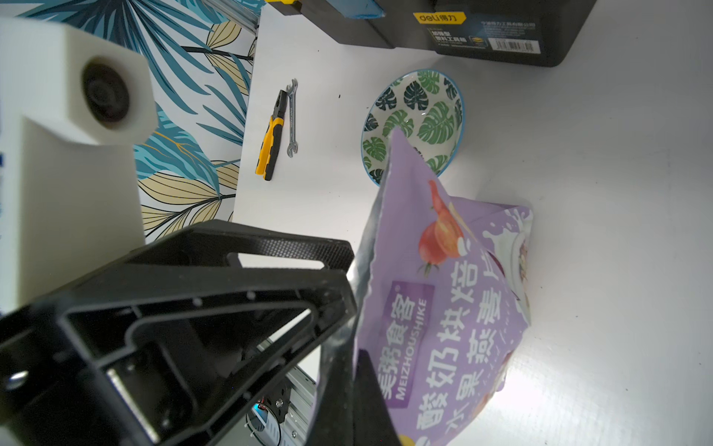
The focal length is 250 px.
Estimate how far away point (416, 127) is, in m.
0.311
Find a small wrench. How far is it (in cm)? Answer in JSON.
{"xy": [290, 89], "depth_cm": 51.0}
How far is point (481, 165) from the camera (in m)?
0.267
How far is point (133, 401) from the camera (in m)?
0.075
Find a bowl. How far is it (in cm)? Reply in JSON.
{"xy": [419, 104], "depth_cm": 29.8}
